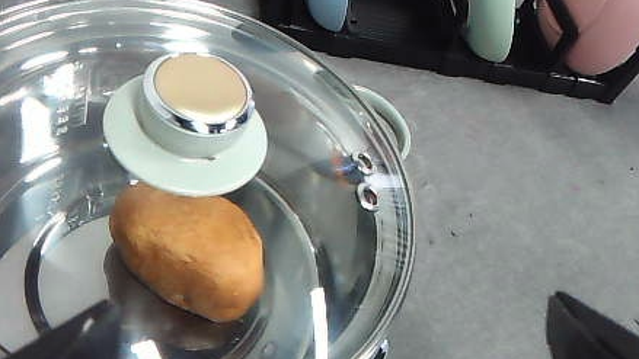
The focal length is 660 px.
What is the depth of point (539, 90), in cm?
72.5
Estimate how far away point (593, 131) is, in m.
0.71
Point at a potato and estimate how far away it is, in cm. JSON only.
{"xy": [194, 249], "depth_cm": 33.7}
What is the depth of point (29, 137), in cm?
35.5
